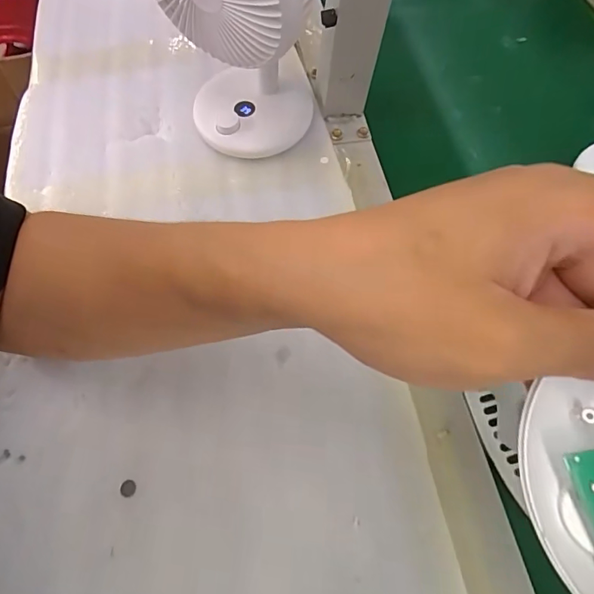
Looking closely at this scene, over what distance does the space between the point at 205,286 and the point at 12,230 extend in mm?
166

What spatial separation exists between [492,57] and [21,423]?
552 mm

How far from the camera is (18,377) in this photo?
327 mm

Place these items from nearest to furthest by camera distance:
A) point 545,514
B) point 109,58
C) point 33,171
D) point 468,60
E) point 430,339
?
point 430,339
point 545,514
point 33,171
point 109,58
point 468,60

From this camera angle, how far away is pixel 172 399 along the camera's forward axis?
32.9 centimetres

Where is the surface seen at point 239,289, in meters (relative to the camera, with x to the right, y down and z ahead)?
(-0.023, -0.004, 0.174)

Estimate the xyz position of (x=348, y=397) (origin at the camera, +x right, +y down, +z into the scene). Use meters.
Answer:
(0.031, 0.064, 0.334)

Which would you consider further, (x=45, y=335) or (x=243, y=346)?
(x=243, y=346)

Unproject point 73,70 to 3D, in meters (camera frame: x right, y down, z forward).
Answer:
(-0.239, -0.241, 0.437)

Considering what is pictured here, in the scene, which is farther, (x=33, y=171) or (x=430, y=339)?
(x=33, y=171)

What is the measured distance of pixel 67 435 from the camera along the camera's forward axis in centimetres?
31.6

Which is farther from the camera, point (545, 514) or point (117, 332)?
point (117, 332)

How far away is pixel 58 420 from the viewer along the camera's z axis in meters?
0.32

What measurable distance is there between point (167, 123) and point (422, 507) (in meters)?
0.37

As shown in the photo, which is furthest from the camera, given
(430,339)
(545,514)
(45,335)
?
(45,335)

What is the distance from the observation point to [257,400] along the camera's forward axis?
0.33m

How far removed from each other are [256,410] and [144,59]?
1.220 ft

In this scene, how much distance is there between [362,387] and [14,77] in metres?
0.93

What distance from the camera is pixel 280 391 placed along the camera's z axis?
0.34 metres

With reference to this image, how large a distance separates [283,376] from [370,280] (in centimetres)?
20.2

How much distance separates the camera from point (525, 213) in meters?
0.14

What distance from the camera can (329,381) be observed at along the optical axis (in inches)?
13.28

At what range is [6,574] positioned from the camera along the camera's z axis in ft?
0.92
